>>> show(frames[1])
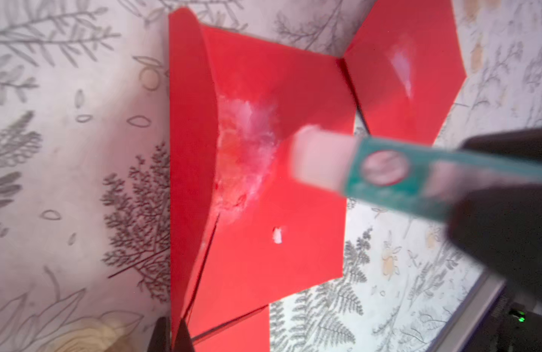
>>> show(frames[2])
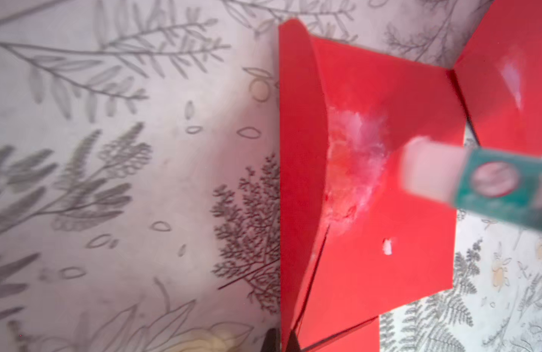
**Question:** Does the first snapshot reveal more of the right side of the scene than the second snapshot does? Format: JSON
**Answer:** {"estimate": "yes"}

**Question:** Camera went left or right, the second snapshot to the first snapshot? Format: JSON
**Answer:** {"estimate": "right"}

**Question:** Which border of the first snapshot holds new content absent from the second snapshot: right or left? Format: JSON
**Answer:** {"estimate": "right"}

